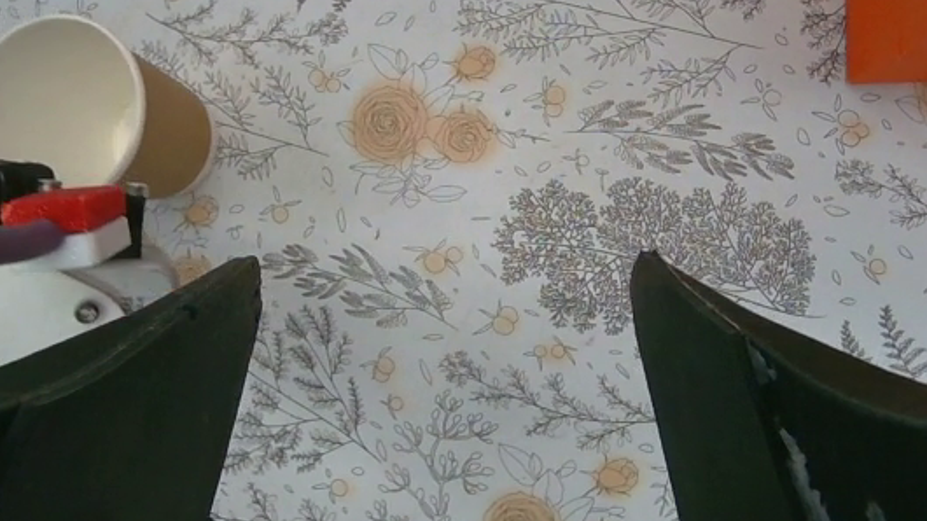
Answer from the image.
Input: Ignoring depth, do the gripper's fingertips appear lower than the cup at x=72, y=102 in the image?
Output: Yes.
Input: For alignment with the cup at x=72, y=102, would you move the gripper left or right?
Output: Left.
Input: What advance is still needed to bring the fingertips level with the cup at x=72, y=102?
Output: 157 millimeters.
